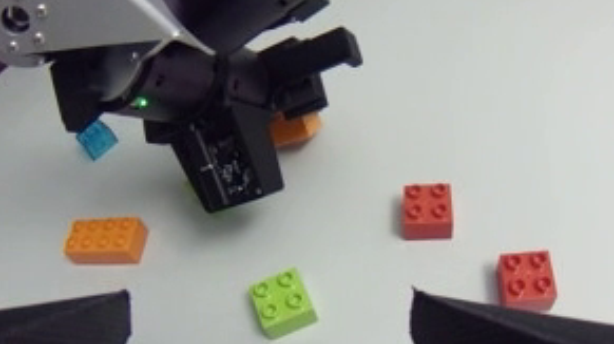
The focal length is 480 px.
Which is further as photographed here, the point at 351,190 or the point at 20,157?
the point at 20,157

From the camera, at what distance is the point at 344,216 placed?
33.0 centimetres

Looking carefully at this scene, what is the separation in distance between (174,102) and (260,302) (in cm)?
12.7

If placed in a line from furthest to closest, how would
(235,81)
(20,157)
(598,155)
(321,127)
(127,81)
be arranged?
(20,157) → (321,127) → (598,155) → (235,81) → (127,81)

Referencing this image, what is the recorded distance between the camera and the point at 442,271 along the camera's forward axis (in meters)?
0.286

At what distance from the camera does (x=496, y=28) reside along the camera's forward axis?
0.442 meters

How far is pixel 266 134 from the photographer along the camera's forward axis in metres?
0.272

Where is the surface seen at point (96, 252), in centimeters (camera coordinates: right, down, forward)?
(-15.7, 6.0, 33.2)

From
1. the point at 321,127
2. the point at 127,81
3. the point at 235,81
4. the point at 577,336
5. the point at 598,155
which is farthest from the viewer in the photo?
the point at 321,127

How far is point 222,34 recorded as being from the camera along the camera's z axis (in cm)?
20.3

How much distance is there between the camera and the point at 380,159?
14.11 inches

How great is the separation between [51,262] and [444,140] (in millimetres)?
334

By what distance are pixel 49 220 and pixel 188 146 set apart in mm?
225

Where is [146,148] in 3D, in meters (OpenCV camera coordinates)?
(-0.149, -0.022, 0.430)

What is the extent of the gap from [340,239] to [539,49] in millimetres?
270

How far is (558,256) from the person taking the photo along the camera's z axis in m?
0.272

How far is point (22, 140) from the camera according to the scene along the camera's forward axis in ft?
1.646

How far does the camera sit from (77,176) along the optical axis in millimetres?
427

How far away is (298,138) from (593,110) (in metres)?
0.246

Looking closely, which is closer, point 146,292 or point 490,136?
point 146,292

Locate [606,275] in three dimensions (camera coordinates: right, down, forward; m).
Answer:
(0.188, 0.063, 0.254)

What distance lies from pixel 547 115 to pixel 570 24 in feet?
0.497

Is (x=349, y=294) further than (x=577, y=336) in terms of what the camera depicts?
Yes
